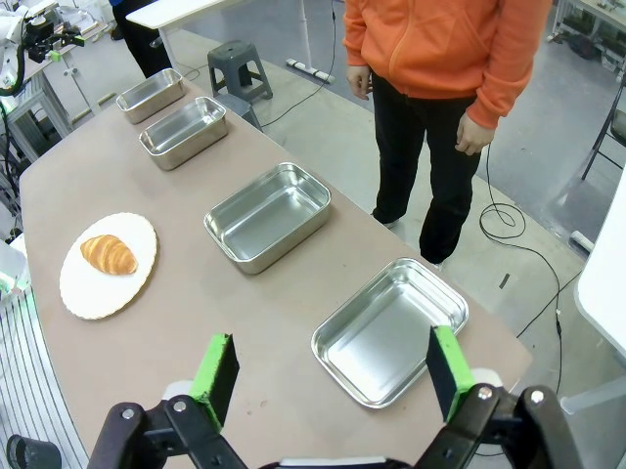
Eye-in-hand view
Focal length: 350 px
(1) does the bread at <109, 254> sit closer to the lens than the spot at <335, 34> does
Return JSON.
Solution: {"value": true}
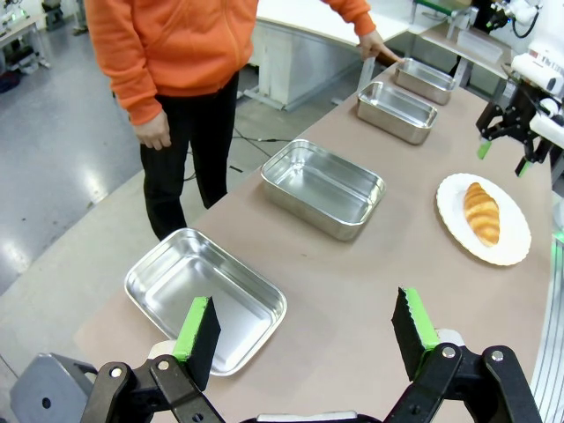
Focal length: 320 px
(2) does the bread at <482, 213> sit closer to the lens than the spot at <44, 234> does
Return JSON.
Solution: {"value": true}
